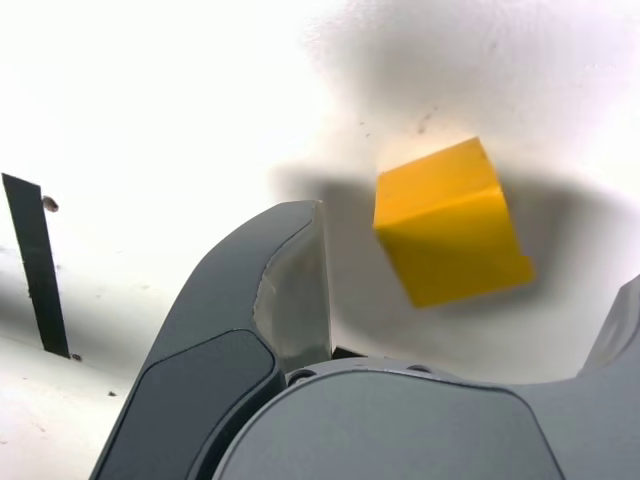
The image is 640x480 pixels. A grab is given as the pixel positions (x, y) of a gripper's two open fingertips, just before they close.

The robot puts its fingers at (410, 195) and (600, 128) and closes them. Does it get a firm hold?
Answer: No

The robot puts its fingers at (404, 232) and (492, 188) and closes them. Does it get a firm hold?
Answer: No

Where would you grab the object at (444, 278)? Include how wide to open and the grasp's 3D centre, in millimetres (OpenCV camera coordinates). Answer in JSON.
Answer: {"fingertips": [[368, 233], [535, 181]], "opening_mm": 63, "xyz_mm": [48, -12, 147]}

